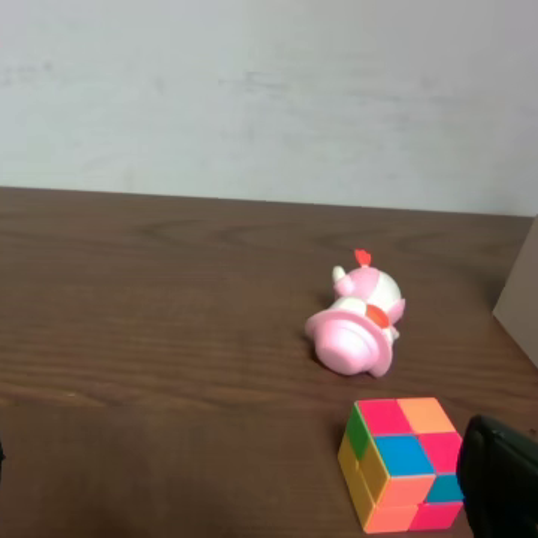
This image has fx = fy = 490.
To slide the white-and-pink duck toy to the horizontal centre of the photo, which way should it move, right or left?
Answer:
left
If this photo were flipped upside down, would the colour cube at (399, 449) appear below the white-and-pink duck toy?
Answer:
no
